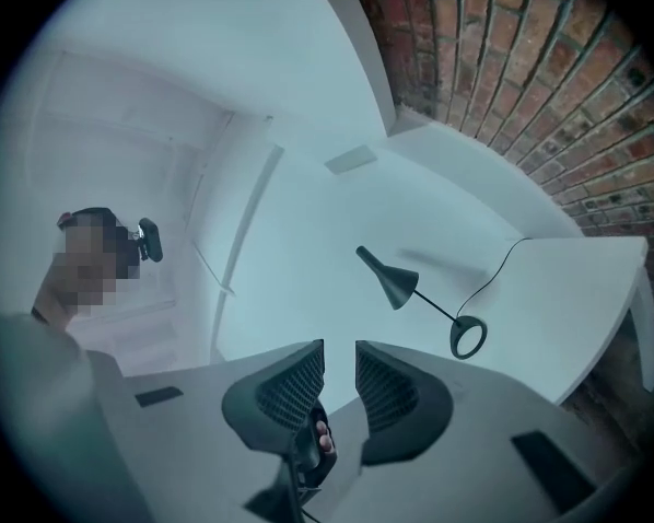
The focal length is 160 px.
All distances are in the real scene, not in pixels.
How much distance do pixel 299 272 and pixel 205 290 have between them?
1189 mm

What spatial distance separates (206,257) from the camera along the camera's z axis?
1362mm

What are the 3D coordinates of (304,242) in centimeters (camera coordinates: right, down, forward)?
(-12.4, -10.5, 89.8)

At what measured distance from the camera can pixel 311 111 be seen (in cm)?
58.8

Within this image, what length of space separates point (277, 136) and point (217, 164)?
0.829 m

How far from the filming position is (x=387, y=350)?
85mm

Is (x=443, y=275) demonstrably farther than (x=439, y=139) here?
Yes

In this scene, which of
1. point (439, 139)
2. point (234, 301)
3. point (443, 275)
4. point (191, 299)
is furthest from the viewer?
point (191, 299)

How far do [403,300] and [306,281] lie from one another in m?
0.582

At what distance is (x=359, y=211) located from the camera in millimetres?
739

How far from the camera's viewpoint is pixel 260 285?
1102 mm

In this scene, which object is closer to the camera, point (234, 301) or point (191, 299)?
point (234, 301)

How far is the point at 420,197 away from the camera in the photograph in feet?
1.980

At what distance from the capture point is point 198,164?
4.107ft

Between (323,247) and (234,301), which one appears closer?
(323,247)

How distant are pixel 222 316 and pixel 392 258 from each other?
1594mm

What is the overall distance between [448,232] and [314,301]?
2.426 feet

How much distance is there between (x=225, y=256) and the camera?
1.183 m

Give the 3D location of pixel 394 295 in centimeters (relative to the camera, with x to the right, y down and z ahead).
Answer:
(19.7, 10.3, 45.7)

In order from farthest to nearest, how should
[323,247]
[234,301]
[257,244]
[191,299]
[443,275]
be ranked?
[191,299] > [234,301] > [257,244] > [323,247] > [443,275]

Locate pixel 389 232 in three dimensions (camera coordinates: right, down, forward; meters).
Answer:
(0.274, -0.127, 0.682)

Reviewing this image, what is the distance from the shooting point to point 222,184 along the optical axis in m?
1.160

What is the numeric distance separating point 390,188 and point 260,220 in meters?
0.825
